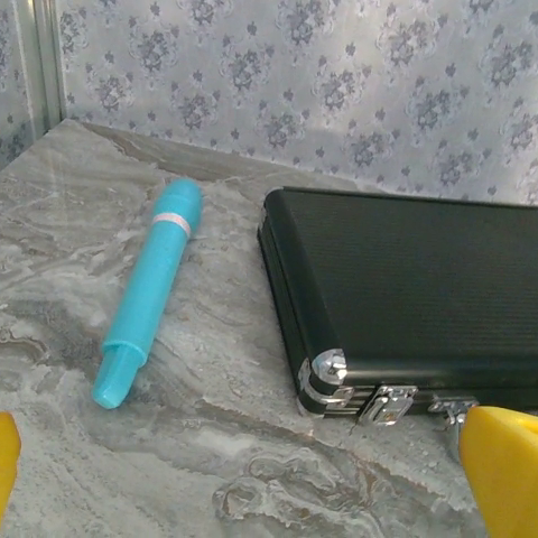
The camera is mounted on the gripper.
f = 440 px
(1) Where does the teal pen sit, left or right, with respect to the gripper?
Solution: left
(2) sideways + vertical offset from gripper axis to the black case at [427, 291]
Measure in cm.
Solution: right by 13.9 centimeters, down by 8.0 centimeters
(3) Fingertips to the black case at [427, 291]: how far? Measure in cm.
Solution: 26.7 centimeters
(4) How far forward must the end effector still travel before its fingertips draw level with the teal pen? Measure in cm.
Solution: 22.3 centimeters
